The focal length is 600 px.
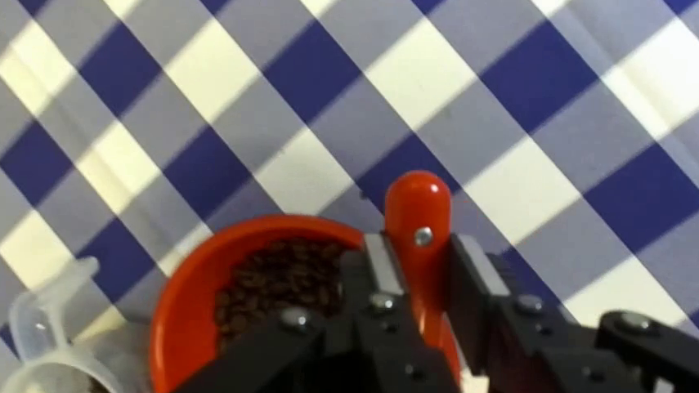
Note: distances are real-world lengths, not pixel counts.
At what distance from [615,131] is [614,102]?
0.048 feet

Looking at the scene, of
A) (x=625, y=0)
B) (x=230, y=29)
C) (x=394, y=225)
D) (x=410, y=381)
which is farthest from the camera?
(x=230, y=29)

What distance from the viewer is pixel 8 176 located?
0.39 meters

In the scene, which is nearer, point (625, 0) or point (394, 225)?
point (394, 225)

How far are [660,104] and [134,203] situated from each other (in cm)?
30.4

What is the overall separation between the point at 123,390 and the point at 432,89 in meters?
0.24

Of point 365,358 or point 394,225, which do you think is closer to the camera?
point 365,358

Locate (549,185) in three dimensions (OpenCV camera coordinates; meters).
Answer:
(0.107, -0.006, 0.332)

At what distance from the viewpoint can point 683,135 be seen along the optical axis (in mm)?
319

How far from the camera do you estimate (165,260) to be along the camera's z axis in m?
0.37

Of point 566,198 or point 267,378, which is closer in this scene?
point 267,378

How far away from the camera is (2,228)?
39.2 centimetres

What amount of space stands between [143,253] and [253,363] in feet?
0.97

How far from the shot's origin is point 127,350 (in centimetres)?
36.6

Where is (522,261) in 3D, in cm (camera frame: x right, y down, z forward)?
(9.5, 3.6, 33.8)

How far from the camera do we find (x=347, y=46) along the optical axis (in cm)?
34.1

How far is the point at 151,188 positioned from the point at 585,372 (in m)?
0.32

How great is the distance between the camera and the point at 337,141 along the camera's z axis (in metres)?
0.35

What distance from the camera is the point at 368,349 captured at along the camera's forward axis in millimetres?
108

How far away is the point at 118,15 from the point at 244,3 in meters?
0.08

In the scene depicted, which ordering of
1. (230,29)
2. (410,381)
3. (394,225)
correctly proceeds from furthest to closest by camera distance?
(230,29), (394,225), (410,381)

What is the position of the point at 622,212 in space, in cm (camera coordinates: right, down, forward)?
(14.3, 0.9, 32.7)

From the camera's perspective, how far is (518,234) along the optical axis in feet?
1.11
